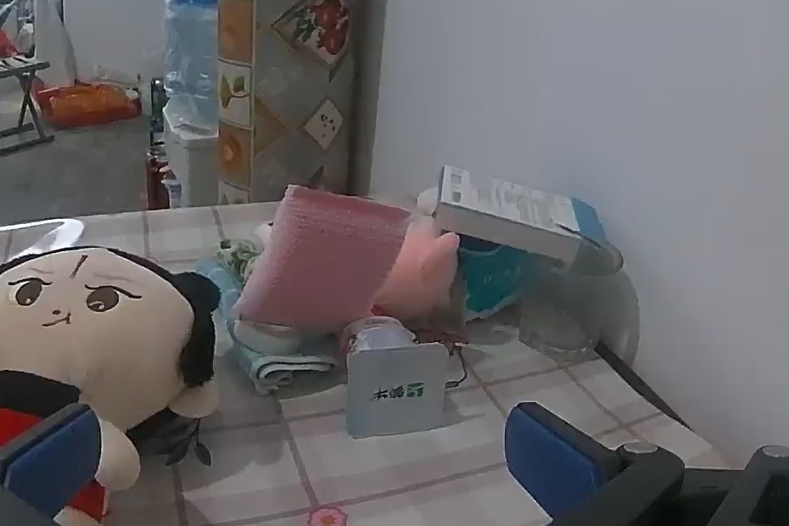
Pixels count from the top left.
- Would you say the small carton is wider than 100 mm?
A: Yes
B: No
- B
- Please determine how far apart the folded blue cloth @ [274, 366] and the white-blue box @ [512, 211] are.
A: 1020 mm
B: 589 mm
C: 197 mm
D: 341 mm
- C
